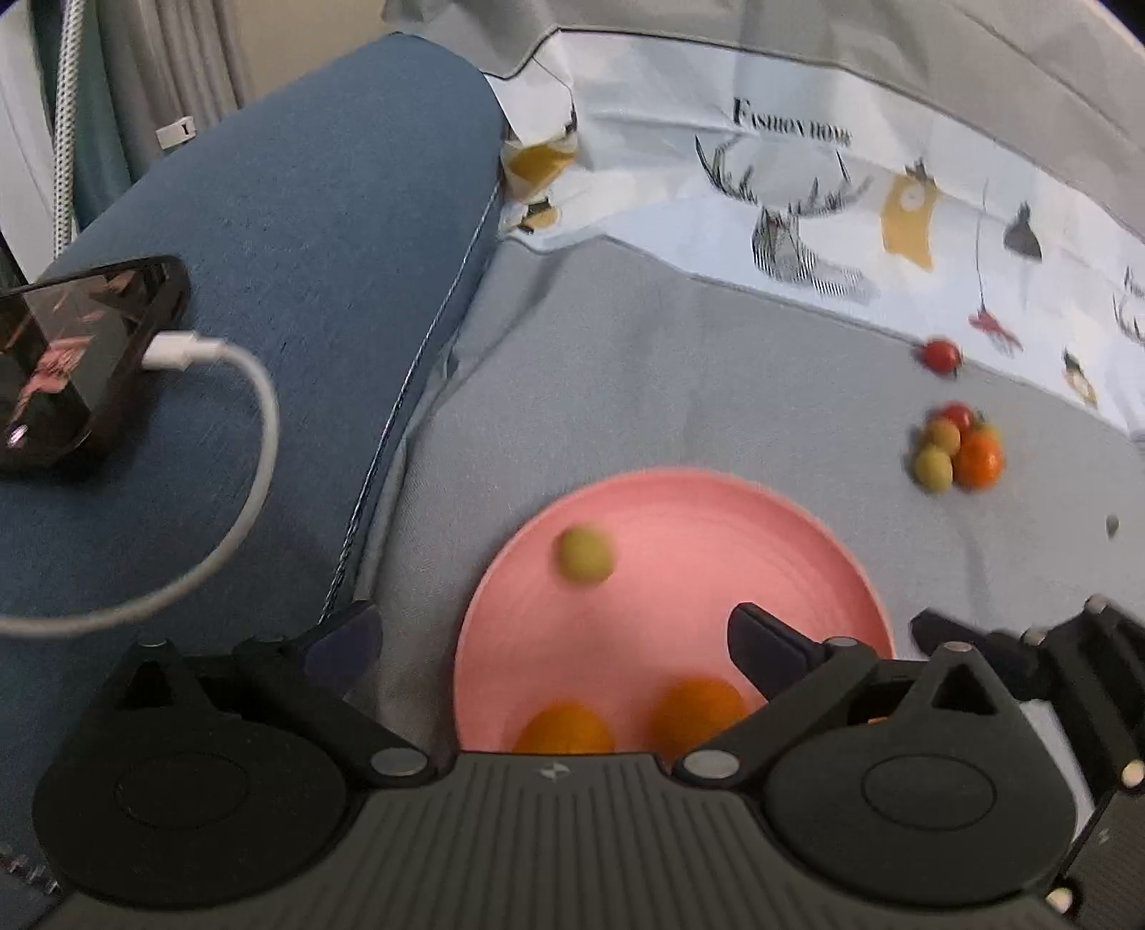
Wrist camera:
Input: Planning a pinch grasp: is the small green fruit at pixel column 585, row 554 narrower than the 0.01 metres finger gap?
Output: no
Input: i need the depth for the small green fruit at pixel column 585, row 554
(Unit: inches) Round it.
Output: roughly 9 inches
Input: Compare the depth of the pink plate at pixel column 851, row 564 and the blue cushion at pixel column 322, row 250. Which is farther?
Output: the pink plate
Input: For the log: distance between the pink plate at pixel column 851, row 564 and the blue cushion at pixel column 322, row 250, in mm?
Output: roughly 278 millimetres
